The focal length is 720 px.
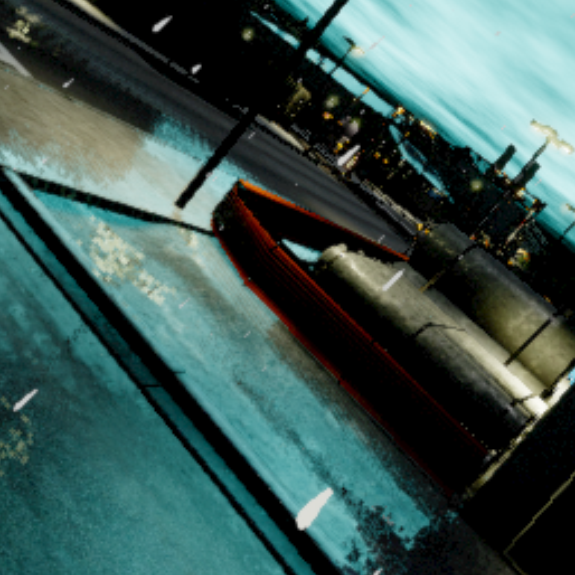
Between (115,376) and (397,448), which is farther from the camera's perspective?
(397,448)

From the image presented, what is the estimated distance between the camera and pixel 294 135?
66.0 m

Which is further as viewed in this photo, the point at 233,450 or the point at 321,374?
the point at 321,374

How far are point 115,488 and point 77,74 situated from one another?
722 inches

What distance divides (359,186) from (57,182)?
59.3 m

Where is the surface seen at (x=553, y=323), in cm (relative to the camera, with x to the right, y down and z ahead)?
(759, 95, 1989)

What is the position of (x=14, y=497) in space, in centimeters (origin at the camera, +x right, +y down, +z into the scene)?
(-223, 170, 642)

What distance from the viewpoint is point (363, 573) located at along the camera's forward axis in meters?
9.69

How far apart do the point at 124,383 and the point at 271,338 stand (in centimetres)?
506

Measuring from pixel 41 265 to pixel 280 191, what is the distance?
22618 millimetres

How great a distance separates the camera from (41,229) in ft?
35.3

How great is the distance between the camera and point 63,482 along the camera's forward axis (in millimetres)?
6976

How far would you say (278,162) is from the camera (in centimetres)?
4158

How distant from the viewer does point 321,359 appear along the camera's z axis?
14516mm

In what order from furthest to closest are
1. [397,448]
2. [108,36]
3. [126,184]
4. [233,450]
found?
[108,36] > [126,184] > [397,448] > [233,450]

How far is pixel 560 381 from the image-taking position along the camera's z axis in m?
23.0

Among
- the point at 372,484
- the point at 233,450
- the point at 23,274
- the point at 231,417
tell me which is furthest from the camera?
the point at 372,484

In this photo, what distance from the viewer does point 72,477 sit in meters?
7.11

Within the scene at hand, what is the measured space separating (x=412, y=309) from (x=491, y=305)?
5.94 m

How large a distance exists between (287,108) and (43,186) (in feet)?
178

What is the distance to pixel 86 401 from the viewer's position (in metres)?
8.27

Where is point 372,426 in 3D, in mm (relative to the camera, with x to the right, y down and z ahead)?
(1644, 2525, 13651)

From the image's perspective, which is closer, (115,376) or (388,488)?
(115,376)
